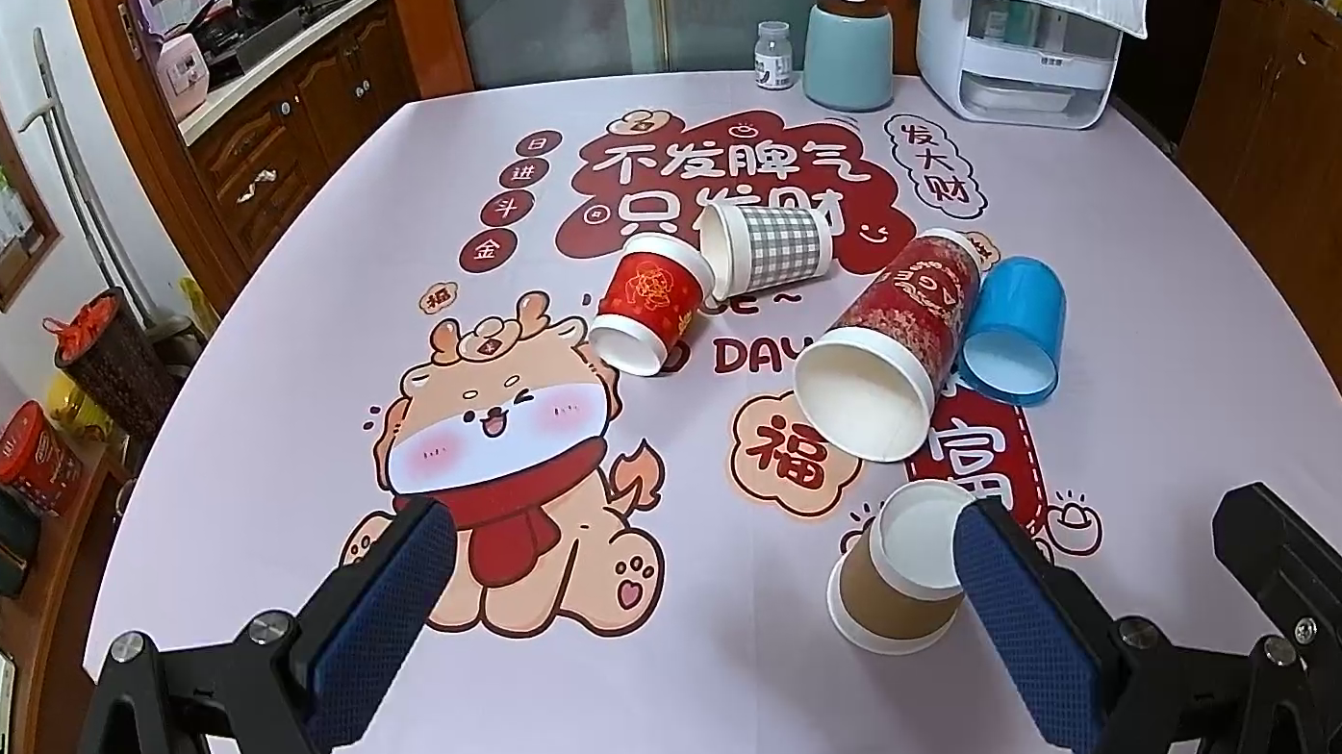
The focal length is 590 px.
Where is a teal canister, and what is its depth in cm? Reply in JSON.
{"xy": [848, 54], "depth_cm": 62.5}
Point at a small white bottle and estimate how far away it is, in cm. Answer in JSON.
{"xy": [773, 50], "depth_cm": 69.2}
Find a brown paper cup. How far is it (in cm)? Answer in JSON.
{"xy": [896, 592], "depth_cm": 22.8}
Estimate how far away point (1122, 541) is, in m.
0.290
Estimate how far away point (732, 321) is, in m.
0.439
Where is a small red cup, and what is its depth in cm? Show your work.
Position in the image: (661, 280)
Edges: (617, 368), (681, 241)
Span in the image = √((681 - 617)² + (368 - 241)²) = 142 px
Actual span ≈ 9.7 cm
Distance from the camera = focal length · actual span / span in the image = 590 · 9.7 / 142 = 40.3 cm
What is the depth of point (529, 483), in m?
0.352
